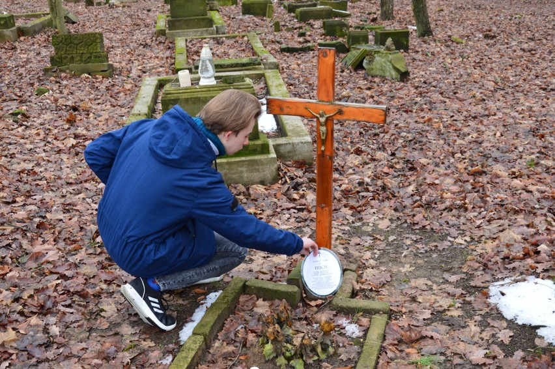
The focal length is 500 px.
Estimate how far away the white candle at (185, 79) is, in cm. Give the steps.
Opposite edges: (183, 69), (185, 87)
Actual span: about 22.5 cm
Span in the image = sqrt((185 - 183)^2 + (87 - 69)^2) = 18 px
Distance = focal length * actual span / span in the image = 500 * 22.5 / 18 = 625.0 cm
